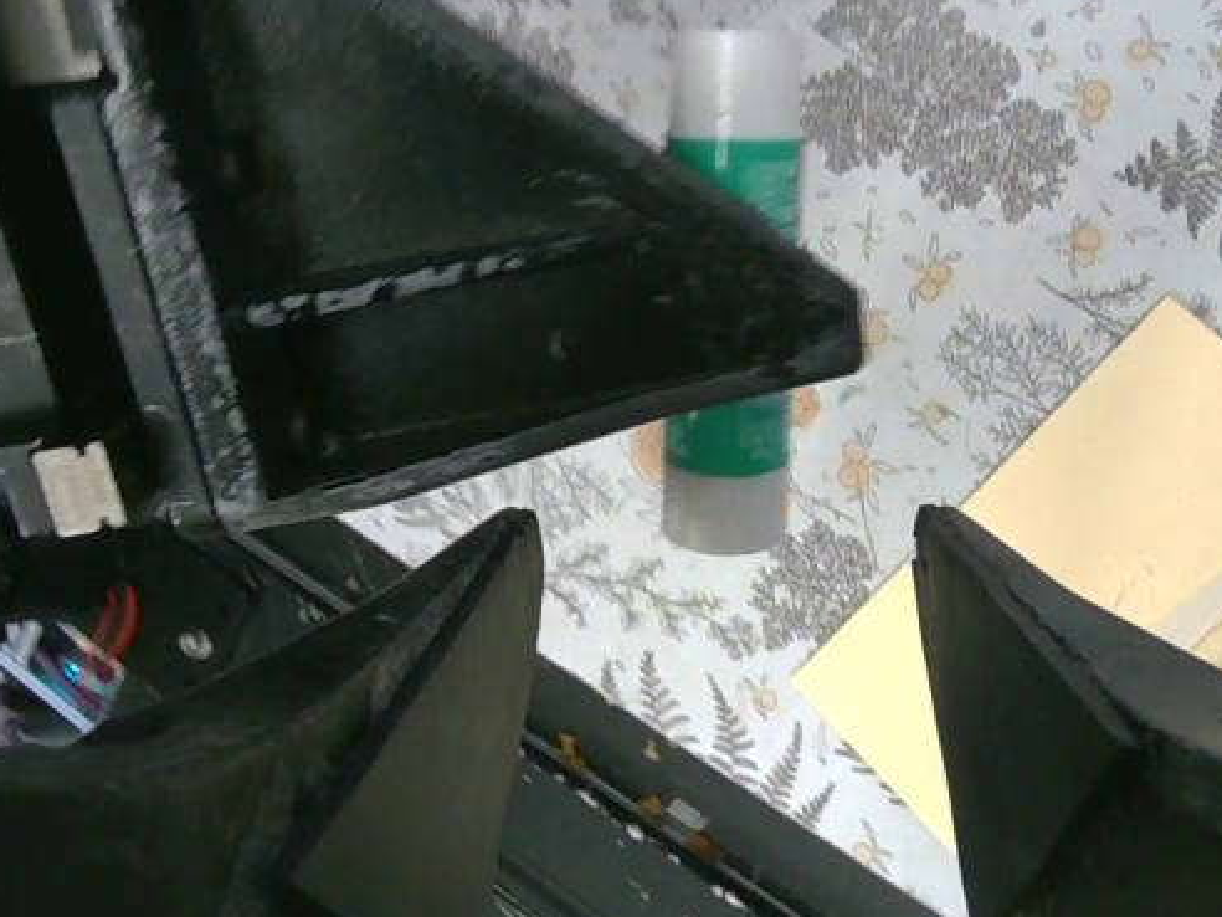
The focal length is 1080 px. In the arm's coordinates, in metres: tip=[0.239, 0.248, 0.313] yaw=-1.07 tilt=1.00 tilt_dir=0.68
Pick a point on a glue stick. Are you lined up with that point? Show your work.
Glue stick: pixel (738, 65)
Going straight down, the gripper lands at: (737, 530)
Gap right in the image ≈ 0.008 m
Gap up in the image ≈ 0.060 m
Image right, in the arm's axes = (cos(yaw), sin(yaw)) = (cos(-1.07), sin(-1.07)) = (0.480, -0.877)
Image up, in the arm's axes = (-sin(yaw), cos(yaw)) = (0.877, 0.480)
Move = gap right × image right + gap up × image up = 0.008 × (0.480, -0.877) + 0.060 × (0.877, 0.480) = (0.056, 0.022) m
Goal = tip + move = (0.239, 0.248) + (0.056, 0.022) = (0.295, 0.270) m
Length of the move = √(0.056² + 0.022²) = 0.060 m
Lined up (within 0.02 m)? 0.060 ≥ 0.02, so no
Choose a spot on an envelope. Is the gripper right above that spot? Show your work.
Envelope: pixel (1178, 468)
Going straight down, the gripper lands at: (737, 530)
Gap right in the image ≈ 0.092 m
Gap up in the image ≈ 0.017 m
Image right, in the arm's axes = (cos(yaw), sin(yaw)) = (cos(-1.07), sin(-1.07)) = (0.480, -0.877)
Image up, in the arm's axes = (-sin(yaw), cos(yaw)) = (0.877, 0.480)
Move = gap right × image right + gap up × image up = 0.092 × (0.480, -0.877) + 0.017 × (0.877, 0.480) = (0.059, -0.073) m
Goal = tip + move = (0.239, 0.248) + (0.059, -0.073) = (0.298, 0.175) m
Length of the move = √(0.059² + (-0.073)²) = 0.094 m
Lined up (within 0.02 m)? 0.094 ≥ 0.02, so no
